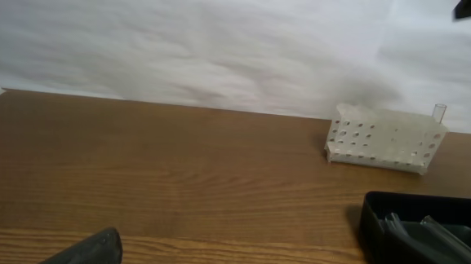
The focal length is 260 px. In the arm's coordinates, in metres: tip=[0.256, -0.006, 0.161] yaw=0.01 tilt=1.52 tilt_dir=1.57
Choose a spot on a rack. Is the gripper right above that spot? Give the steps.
Rack: pixel (383, 140)
Going straight down, the gripper lands: below the picture
Error right in the picture ≈ 0.244 m
Error up in the picture ≈ 0.354 m
Picture right, in the arm's axes = (cos(yaw), sin(yaw)) = (cos(0.01), sin(0.01)) = (1.000, 0.010)
Picture up, in the arm's axes = (-sin(yaw), cos(yaw)) = (-0.010, 1.000)
Move = error right · picture right + error up · picture up = 0.244 · (1.000, 0.010) + 0.354 · (-0.010, 1.000) = (0.240, 0.356) m
Target = tip + move = (0.256, -0.006) + (0.240, 0.356) = (0.496, 0.350) m
Length of the move = √(0.240² + 0.356²) = 0.429 m
Lined up (within 0.02 m)? 0.429 ≥ 0.02, so no
